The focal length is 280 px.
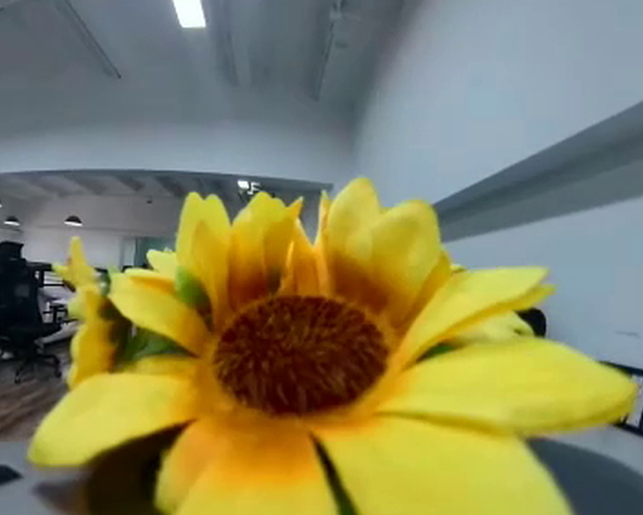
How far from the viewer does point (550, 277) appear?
742mm

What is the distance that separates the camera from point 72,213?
4.179 meters

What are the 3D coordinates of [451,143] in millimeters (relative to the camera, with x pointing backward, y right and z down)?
(-1099, 567, -493)

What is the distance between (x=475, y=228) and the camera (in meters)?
1.141

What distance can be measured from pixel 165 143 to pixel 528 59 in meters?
2.975

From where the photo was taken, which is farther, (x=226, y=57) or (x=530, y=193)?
(x=226, y=57)

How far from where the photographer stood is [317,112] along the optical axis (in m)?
2.803

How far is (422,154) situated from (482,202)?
43.8 centimetres

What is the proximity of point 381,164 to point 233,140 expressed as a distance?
5.208 ft

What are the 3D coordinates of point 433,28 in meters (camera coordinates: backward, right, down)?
(-1.175, 0.604, -1.214)

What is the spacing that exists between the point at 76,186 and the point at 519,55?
6.399 m

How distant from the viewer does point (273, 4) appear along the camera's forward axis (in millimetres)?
1679

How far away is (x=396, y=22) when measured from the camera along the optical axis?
5.361 ft

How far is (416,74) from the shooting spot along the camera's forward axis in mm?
1396

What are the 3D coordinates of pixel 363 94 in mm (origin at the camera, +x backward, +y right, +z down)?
(-2459, 420, -1585)

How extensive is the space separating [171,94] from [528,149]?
324.8 centimetres

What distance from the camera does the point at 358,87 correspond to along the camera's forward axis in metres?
2.567

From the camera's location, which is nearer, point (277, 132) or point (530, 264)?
point (530, 264)

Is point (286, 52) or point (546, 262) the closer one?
point (546, 262)

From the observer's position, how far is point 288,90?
2.757 meters

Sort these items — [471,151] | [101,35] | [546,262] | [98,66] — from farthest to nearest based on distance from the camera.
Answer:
[98,66], [101,35], [471,151], [546,262]

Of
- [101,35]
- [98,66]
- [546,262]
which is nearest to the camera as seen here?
[546,262]

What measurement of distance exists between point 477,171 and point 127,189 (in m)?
5.460
